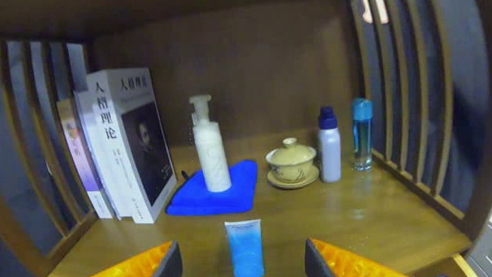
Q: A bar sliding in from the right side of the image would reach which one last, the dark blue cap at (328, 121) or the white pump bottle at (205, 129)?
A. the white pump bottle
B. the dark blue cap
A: A. the white pump bottle
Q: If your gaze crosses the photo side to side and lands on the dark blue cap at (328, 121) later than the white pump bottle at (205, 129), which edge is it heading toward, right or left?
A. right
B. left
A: A. right
